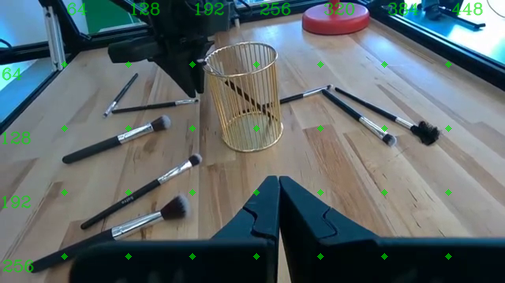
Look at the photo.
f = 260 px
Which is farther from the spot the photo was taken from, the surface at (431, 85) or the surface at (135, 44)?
surface at (431, 85)
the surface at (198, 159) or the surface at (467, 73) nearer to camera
surface at (198, 159)
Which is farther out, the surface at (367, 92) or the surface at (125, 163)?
surface at (367, 92)
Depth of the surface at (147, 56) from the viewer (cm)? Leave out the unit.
30.2
